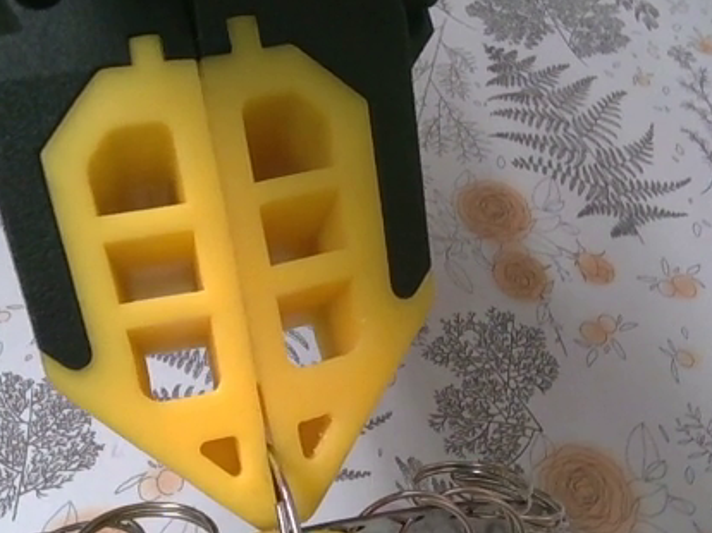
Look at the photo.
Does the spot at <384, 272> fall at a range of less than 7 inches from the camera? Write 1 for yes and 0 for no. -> 1
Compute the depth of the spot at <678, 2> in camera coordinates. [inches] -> 19.7 inches.
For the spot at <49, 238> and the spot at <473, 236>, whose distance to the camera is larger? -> The spot at <473, 236>.
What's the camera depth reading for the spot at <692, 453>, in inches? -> 11.5 inches.
